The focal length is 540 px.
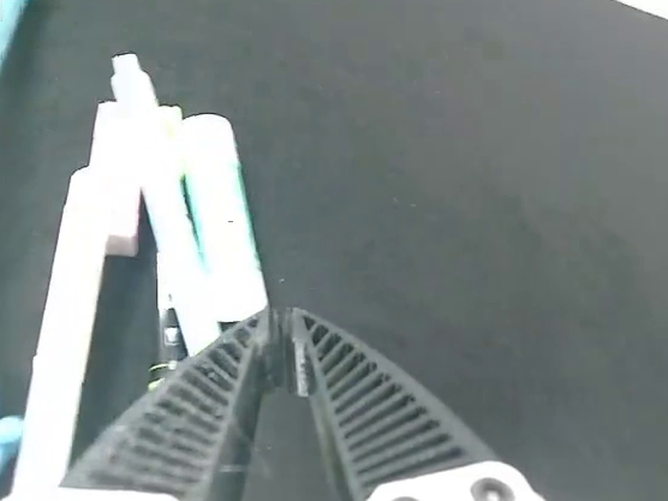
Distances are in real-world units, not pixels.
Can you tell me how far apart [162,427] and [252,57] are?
0.210 m

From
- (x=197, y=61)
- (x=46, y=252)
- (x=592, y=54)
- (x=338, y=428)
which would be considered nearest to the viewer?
(x=338, y=428)

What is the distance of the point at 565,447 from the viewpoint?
213 millimetres

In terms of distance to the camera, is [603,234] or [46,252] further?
[603,234]

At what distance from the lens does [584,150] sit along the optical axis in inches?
11.84

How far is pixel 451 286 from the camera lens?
23.3cm

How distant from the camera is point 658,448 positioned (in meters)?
0.226

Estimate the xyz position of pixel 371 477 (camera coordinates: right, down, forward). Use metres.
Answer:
(0.006, 0.034, 0.083)

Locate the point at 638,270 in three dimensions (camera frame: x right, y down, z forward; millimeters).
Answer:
(148, 10, 270)

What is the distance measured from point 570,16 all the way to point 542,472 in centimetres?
29.5

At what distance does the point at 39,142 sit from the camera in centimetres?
20.6

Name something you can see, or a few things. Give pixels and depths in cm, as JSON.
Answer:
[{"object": "marker", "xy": [224, 210], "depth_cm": 19.8}, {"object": "pen", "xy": [66, 326], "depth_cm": 16.0}]

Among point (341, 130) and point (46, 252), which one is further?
point (341, 130)

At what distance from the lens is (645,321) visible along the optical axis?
10.10 inches

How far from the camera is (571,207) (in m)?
0.277

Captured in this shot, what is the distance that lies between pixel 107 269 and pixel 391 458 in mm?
140

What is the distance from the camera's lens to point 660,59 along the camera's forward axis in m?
0.370

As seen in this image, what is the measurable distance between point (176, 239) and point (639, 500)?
200 millimetres
